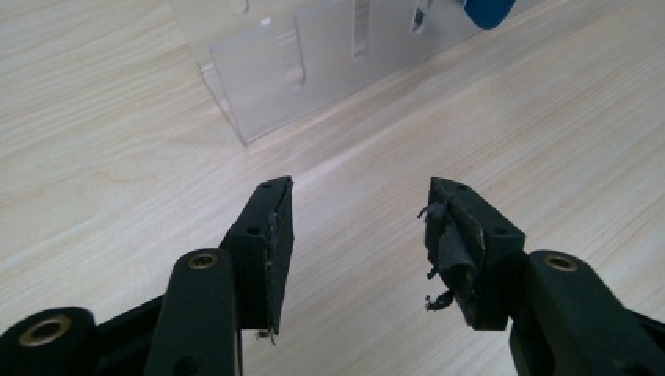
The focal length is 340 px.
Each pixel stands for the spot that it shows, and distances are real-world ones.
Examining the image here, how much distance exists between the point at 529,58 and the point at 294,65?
16.4 cm

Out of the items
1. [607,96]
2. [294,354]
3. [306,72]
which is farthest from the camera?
[607,96]

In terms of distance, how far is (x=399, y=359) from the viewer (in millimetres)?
143

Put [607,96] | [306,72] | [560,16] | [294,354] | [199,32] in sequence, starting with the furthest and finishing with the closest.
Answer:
[560,16] → [607,96] → [199,32] → [306,72] → [294,354]

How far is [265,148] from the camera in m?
0.188

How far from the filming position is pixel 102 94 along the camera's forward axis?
20.1 centimetres

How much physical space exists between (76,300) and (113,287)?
0.016m

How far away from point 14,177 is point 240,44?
0.146 m

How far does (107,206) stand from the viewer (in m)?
0.170

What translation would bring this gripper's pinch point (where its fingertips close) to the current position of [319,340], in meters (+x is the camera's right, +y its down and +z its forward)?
(-0.015, 0.058, 0.033)

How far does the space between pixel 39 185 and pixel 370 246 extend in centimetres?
17.2

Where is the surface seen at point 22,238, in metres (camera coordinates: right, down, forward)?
(-0.148, 0.024, 0.162)

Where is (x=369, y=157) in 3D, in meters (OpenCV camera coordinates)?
(0.020, -0.017, 0.187)

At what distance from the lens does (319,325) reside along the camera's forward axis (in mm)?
149

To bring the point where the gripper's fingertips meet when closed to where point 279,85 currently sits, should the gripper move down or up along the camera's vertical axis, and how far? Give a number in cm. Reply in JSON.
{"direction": "up", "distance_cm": 5.7}

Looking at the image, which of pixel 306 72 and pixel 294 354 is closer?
pixel 294 354

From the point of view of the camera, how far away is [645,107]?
0.207 meters

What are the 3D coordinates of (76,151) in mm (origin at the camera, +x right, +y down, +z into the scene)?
(-140, -20, 184)

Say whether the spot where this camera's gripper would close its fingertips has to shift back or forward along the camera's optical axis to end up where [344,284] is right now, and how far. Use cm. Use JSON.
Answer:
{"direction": "forward", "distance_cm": 4.3}

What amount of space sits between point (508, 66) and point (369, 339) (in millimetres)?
189

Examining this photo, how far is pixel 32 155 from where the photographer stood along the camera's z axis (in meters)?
0.182

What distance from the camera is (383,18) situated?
0.546ft

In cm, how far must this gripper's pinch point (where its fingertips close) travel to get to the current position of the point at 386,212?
6.2

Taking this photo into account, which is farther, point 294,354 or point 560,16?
point 560,16

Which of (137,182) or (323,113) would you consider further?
(323,113)

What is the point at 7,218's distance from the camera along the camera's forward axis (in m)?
0.166

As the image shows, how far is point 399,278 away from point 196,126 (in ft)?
0.450
